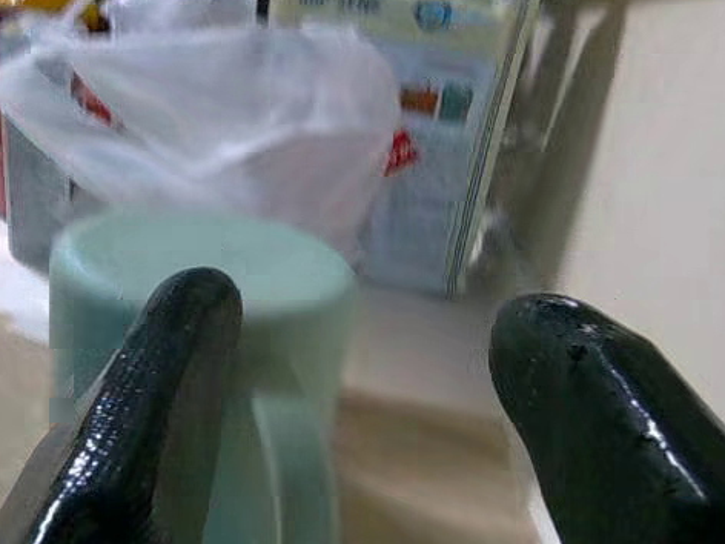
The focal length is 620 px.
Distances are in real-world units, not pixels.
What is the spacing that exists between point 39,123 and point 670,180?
0.775 ft

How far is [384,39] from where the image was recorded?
12.48 inches

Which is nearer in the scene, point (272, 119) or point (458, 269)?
point (272, 119)

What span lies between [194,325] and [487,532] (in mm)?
154

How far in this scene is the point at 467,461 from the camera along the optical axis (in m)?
0.229

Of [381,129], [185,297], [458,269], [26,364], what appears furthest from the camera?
[458,269]

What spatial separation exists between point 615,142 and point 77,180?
0.232 metres

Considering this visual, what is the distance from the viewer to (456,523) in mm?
199

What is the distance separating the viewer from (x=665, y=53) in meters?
0.247

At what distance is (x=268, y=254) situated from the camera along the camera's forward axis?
16.7 cm

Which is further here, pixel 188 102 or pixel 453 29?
pixel 453 29

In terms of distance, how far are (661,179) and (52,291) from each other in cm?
20.3

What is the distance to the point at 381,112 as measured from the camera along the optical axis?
274 millimetres

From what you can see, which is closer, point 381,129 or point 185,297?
point 185,297

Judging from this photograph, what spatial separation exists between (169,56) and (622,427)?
0.713ft

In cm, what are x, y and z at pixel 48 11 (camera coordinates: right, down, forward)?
(-22.1, -18.3, 41.9)

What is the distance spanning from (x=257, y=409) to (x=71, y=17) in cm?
26.1

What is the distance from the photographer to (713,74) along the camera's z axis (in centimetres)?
20.9

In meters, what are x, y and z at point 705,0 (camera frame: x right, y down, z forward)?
(0.118, -0.094, 0.223)

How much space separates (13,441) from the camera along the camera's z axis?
190mm

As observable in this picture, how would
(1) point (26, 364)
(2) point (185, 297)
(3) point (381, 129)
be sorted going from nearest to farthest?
(2) point (185, 297)
(1) point (26, 364)
(3) point (381, 129)

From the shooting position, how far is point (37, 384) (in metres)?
0.220

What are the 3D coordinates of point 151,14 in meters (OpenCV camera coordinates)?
(-0.103, -0.125, 0.293)
